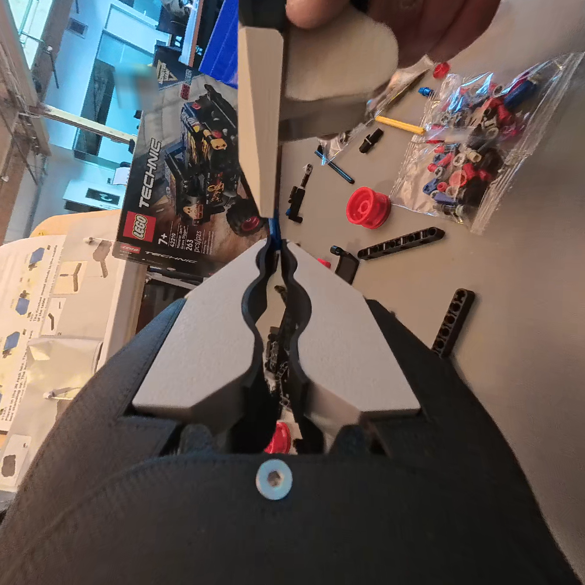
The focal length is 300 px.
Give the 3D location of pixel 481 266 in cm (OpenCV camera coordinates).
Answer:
(10.9, -1.6, 17.8)

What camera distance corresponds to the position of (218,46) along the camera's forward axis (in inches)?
22.45

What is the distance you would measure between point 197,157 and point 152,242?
12.6 centimetres

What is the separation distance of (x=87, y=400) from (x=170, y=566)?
3.9 cm

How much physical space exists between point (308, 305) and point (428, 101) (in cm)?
21.9

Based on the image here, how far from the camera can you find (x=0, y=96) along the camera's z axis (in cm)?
447.8

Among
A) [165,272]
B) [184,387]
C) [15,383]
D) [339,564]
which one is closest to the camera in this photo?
[339,564]

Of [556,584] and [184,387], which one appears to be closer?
[556,584]

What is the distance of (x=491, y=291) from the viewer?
17.2 cm

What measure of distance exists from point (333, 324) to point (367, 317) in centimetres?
1.1

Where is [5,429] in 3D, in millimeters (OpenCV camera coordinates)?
(-380, 179, 385)

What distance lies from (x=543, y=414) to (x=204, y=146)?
0.399 m

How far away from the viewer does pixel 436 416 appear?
0.216 feet

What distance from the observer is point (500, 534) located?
0.048 metres

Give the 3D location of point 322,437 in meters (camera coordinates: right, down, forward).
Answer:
(0.025, 0.123, 0.266)

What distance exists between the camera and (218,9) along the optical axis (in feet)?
6.969

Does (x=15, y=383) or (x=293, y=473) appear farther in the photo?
(x=15, y=383)

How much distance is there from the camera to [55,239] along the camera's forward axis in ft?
1.500

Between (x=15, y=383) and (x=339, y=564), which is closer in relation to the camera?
(x=339, y=564)

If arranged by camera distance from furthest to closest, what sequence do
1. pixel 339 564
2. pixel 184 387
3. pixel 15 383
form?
pixel 15 383 → pixel 184 387 → pixel 339 564

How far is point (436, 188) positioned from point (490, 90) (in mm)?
61

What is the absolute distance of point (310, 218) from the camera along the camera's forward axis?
0.340 metres

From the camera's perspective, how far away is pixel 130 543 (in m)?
0.044
